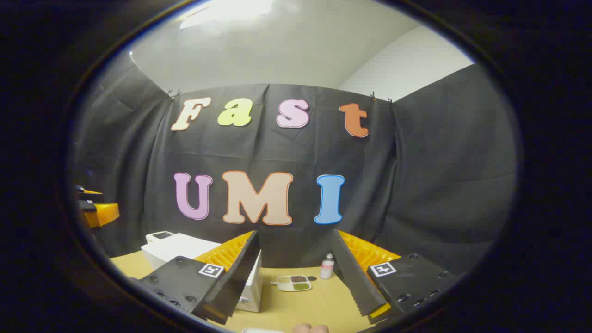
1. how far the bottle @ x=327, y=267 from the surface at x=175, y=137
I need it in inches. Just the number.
48.1
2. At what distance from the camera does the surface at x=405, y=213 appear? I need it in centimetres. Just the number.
62.6
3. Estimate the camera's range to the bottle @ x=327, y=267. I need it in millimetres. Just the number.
551
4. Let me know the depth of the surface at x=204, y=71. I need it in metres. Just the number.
1.369
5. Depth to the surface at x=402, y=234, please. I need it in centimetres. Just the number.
60.1
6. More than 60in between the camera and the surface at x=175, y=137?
no
